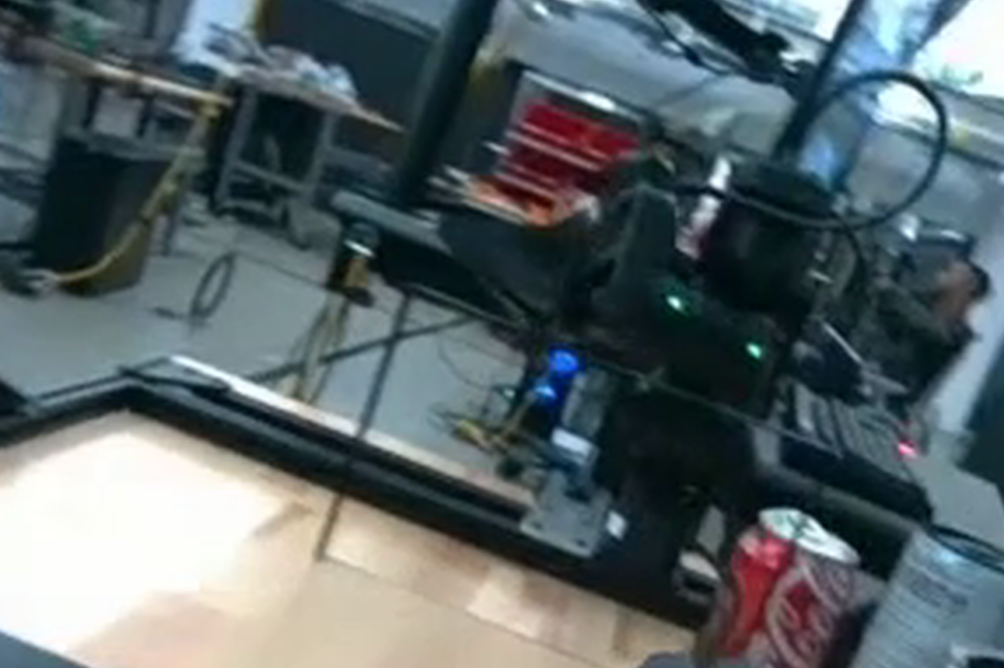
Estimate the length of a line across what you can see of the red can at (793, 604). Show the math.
Actual span ~ 6.0 cm
Edge pixels: (725, 579), (837, 621)
Apparent span = sqrt((837 - 725)**2 + (621 - 579)**2) = 120 px
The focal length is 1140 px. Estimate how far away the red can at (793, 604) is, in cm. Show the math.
Distance = focal length * actual span / apparent span = 1140 * 6.0 / 120 = 57.0 cm
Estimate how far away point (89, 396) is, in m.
0.716
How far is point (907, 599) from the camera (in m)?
0.541
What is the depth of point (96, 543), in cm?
55.7
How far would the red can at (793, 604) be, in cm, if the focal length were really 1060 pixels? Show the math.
Distance = focal length * actual span / apparent span = 1060 * 6.0 / 120 = 53.0 cm
